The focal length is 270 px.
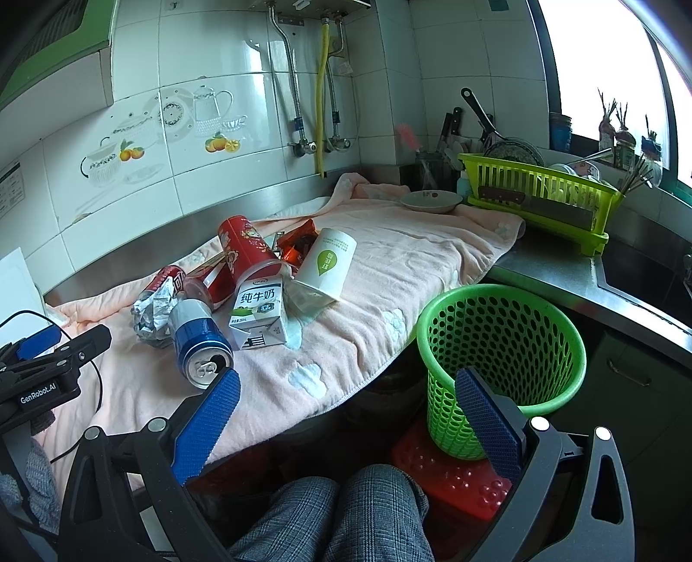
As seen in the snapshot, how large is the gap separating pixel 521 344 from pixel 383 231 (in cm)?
38.0

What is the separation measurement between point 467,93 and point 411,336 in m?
0.607

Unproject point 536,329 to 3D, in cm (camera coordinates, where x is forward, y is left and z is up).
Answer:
(38.5, -34.2, -6.2)

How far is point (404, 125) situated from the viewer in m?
0.719

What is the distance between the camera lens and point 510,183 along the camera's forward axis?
50.0 centimetres

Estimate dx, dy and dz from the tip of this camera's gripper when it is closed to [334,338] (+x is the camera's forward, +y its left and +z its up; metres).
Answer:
(0.179, 0.014, -0.015)

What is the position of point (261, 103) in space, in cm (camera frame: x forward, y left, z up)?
(57.4, 23.5, 52.9)

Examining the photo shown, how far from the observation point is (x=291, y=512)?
0.251m

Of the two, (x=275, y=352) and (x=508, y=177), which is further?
(x=508, y=177)

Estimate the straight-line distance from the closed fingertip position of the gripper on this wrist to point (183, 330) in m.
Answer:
0.207

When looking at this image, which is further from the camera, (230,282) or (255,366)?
(230,282)

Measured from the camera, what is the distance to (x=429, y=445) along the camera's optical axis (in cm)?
42.8

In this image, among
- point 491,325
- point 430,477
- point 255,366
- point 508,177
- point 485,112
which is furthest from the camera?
point 485,112

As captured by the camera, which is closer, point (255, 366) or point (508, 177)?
point (255, 366)

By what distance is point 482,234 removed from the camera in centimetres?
51.1

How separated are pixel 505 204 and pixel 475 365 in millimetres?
382

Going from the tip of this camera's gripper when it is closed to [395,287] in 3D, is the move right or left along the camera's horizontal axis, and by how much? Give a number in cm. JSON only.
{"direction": "right", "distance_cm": 7.2}

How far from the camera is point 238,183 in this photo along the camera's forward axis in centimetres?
63.2

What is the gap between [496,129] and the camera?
67.0cm

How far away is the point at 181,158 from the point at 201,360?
54.3 centimetres

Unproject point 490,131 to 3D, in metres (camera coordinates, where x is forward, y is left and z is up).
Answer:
(0.517, -0.374, 0.421)

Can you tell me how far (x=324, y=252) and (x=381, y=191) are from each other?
58.4 cm

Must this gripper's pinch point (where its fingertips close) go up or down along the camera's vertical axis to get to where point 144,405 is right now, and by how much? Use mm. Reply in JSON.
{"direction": "down", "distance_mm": 94}

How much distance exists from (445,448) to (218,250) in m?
0.631

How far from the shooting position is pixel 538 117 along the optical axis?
0.540m

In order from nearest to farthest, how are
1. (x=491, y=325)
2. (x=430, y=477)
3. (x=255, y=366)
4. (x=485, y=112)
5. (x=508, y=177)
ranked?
(x=255, y=366)
(x=430, y=477)
(x=491, y=325)
(x=508, y=177)
(x=485, y=112)

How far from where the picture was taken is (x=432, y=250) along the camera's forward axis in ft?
1.561
